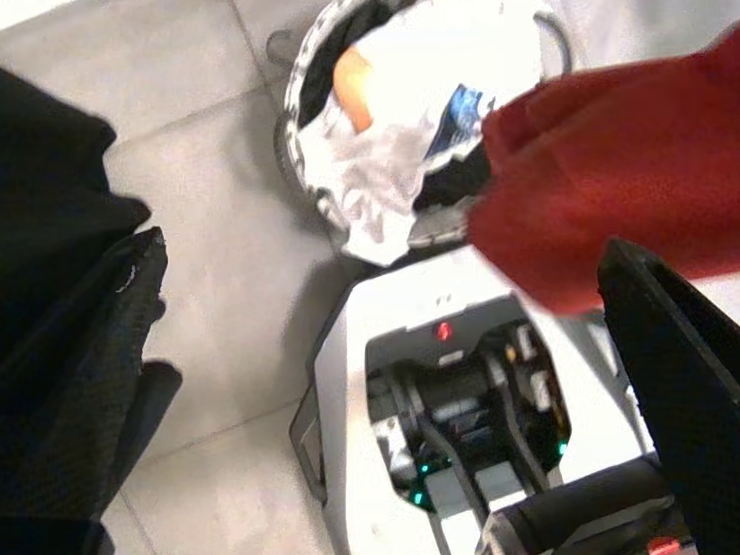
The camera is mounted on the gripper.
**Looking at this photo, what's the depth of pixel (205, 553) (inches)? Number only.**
47.5

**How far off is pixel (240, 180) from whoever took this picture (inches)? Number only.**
44.8

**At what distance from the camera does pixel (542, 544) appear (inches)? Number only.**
17.6

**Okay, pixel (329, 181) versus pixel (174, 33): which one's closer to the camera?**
pixel (329, 181)

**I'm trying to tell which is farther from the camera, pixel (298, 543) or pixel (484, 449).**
pixel (298, 543)

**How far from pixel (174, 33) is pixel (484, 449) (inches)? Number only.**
37.1

